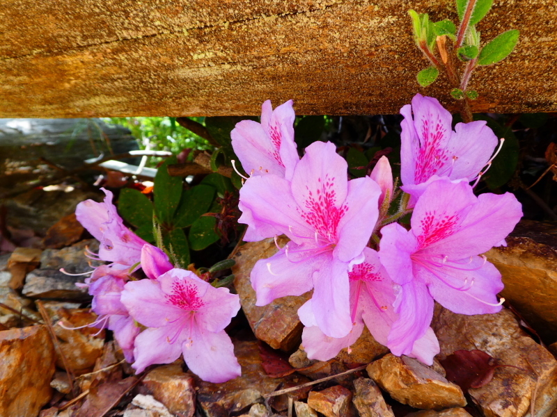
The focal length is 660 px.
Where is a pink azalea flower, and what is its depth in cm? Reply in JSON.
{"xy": [312, 233], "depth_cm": 25.3}
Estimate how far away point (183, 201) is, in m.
0.40
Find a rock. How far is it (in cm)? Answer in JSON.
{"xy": [273, 313], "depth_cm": 30.8}
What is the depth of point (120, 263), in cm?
31.5
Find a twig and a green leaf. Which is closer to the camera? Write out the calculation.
Twig: at (315, 381), depth ~ 28.2 cm
Green leaf: at (503, 156), depth ~ 33.5 cm
Comparison: 28.2 < 33.5
Closer: twig
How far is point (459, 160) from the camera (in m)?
0.27
